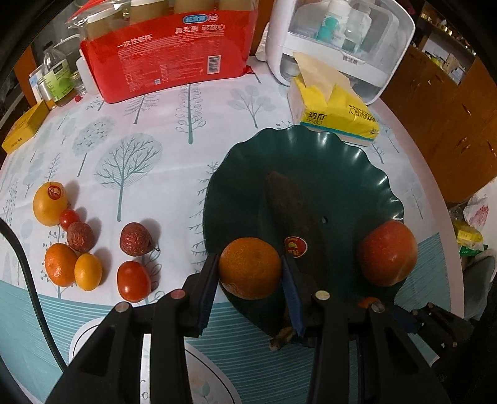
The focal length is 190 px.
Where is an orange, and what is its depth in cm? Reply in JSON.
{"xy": [249, 263], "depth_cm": 10.2}
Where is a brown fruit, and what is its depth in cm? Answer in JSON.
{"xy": [135, 241], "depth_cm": 14.1}
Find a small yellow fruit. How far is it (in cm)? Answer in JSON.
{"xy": [88, 267], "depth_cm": 12.3}
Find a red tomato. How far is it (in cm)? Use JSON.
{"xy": [133, 279], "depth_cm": 12.8}
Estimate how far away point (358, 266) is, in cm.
17.3
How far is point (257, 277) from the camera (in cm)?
9.9
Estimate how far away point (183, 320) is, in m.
0.064
